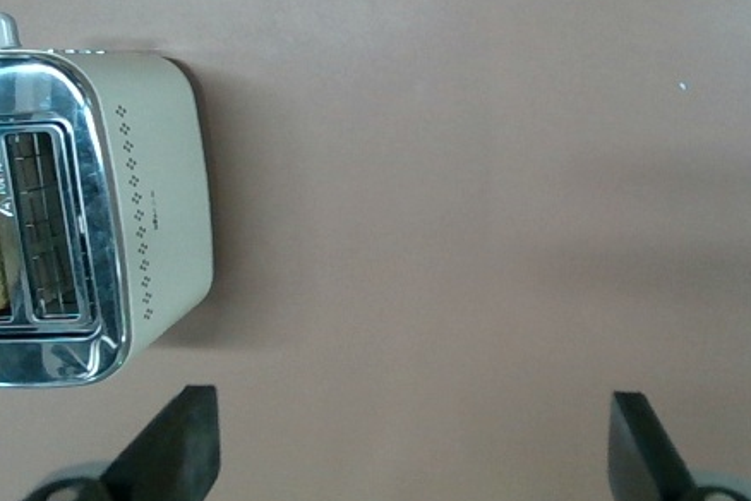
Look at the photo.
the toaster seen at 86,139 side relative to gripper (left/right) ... left
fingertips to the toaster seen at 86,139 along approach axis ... 0.30 metres
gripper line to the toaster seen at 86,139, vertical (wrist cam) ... 0.06 metres up
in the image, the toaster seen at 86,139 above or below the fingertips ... above
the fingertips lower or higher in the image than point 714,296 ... lower
